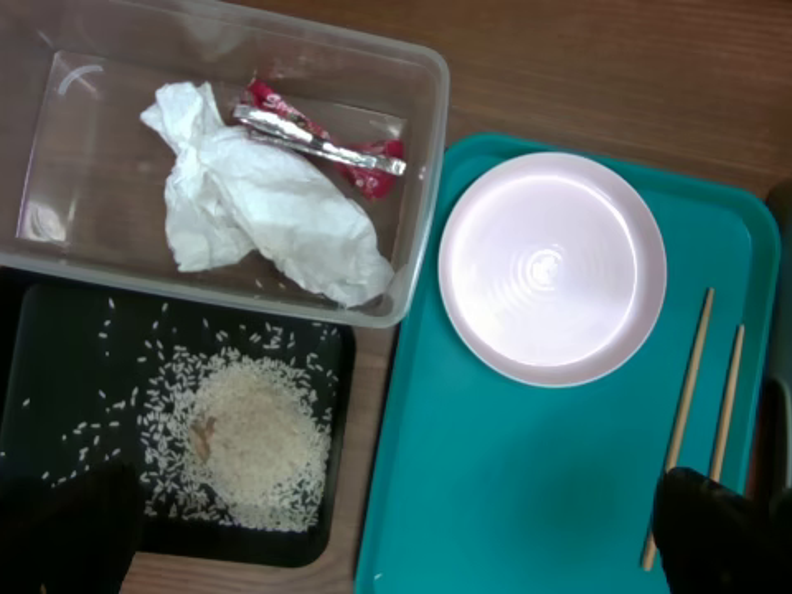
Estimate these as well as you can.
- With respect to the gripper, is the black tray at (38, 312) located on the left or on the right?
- Left.
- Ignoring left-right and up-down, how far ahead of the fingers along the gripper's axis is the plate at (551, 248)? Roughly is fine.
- About 35cm.
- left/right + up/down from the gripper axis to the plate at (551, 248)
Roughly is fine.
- Right: 12cm, down: 9cm.
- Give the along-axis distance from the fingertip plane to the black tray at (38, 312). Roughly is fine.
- About 29cm.
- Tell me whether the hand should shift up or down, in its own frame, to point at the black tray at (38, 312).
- Down.
